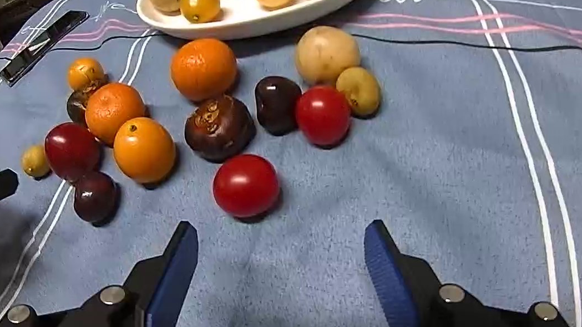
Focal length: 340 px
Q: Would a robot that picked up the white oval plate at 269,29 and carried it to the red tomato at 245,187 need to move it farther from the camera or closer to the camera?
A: closer
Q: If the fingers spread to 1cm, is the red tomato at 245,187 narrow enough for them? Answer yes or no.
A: no
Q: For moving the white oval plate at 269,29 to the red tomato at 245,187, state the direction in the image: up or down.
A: down
